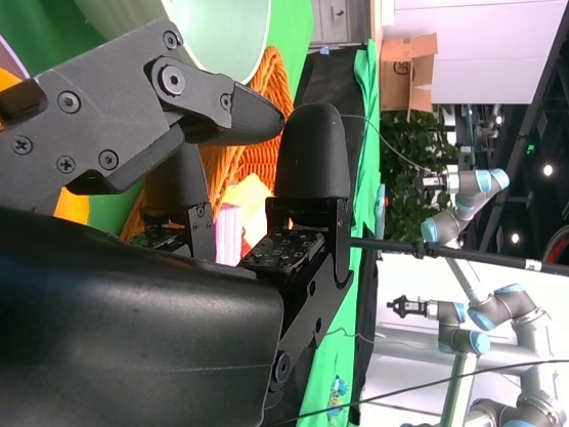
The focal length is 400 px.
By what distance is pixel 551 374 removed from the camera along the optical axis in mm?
1524

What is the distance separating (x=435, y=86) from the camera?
2866 millimetres

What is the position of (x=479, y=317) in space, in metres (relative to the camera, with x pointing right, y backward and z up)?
(0.816, -1.660, -0.437)

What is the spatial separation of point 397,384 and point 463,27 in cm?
213.9

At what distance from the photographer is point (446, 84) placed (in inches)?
111.47

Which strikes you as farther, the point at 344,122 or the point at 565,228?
the point at 565,228

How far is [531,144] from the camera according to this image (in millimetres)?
5655

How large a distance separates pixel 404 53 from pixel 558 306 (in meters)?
1.668

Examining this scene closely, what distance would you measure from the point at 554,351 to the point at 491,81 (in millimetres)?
1902

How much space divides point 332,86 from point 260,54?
1.026m

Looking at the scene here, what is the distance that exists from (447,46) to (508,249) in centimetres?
425.0

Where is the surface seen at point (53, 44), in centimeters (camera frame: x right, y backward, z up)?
(-14.3, -24.2, 10.5)

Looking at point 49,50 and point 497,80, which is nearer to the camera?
point 49,50

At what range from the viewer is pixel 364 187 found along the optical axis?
1.242m

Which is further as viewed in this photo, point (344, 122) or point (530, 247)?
point (530, 247)

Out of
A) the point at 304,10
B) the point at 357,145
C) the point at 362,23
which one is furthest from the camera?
the point at 362,23

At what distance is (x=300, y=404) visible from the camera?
2.598ft

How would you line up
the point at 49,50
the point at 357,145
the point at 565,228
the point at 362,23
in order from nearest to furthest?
the point at 49,50 → the point at 357,145 → the point at 362,23 → the point at 565,228

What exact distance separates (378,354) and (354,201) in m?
0.977

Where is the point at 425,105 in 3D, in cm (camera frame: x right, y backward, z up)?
(95.2, -265.3, 72.8)

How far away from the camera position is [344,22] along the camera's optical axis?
2.305m

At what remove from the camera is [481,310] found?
1.662m

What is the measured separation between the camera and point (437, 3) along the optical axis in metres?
2.351
